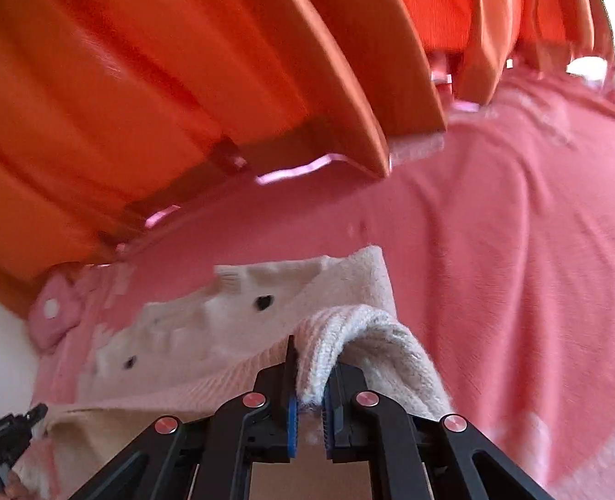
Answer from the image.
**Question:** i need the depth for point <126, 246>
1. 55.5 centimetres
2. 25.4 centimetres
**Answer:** 1.

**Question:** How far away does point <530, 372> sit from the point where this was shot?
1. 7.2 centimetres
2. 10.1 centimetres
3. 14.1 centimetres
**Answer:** 3.

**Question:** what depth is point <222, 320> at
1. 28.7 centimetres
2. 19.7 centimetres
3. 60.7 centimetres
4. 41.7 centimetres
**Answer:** 1.

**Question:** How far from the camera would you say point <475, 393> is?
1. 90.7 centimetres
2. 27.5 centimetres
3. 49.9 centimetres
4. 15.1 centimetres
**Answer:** 4.

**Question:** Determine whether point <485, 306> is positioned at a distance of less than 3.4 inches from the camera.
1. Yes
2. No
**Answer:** 2.

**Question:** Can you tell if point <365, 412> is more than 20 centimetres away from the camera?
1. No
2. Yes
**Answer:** 1.

